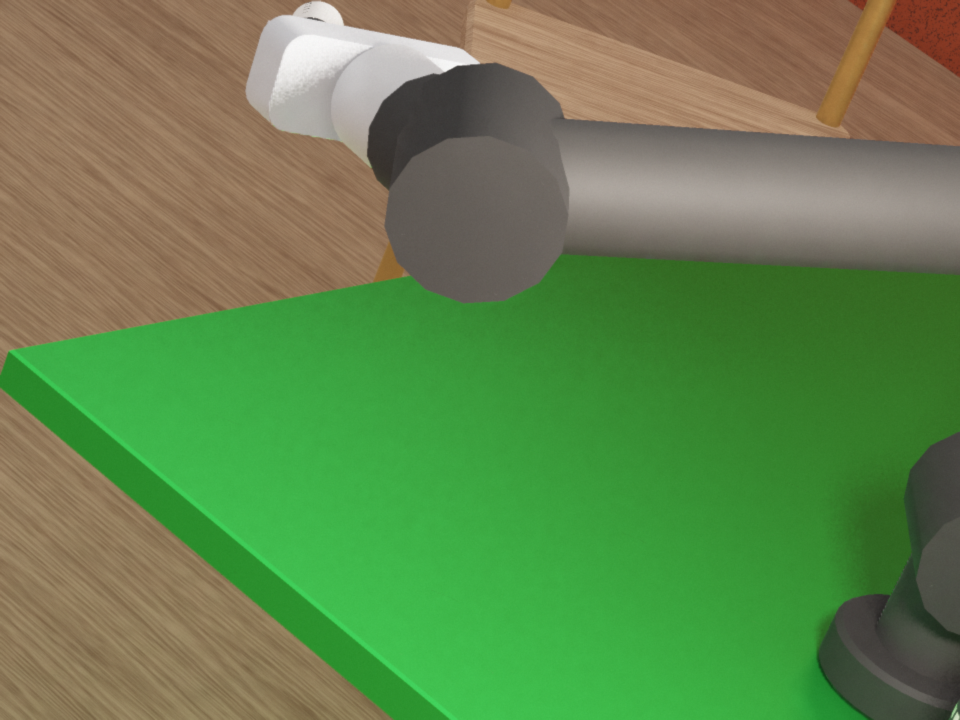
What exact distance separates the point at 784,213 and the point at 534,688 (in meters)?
0.359

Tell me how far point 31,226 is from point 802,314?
1346mm

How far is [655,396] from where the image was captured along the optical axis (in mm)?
2443

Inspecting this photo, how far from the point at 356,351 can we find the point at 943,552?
1.523 feet

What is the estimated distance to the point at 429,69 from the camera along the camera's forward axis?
6.148 ft

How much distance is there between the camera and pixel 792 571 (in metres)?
2.283

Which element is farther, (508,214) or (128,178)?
(128,178)

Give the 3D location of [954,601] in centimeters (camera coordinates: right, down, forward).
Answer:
(29.7, 15.1, 210.3)

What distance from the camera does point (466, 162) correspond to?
175.3cm

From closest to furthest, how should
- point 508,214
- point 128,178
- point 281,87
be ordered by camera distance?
point 508,214 < point 281,87 < point 128,178

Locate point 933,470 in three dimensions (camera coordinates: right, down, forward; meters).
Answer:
(0.289, 0.070, 2.145)

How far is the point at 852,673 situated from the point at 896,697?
3.4cm

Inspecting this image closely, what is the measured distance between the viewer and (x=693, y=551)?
7.405ft

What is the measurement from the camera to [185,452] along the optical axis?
6.976 feet

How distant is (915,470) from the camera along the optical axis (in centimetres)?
217.2

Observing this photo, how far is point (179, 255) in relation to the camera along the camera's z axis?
12.617 ft

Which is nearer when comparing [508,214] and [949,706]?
[508,214]

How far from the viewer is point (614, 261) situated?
8.618 feet

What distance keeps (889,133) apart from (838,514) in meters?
2.732

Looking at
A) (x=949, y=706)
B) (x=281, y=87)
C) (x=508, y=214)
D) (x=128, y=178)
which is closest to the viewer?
(x=508, y=214)

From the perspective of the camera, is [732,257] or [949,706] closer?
[732,257]

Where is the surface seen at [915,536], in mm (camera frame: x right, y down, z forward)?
(275, 111, 2123)

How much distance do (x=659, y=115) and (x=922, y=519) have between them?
4.555ft
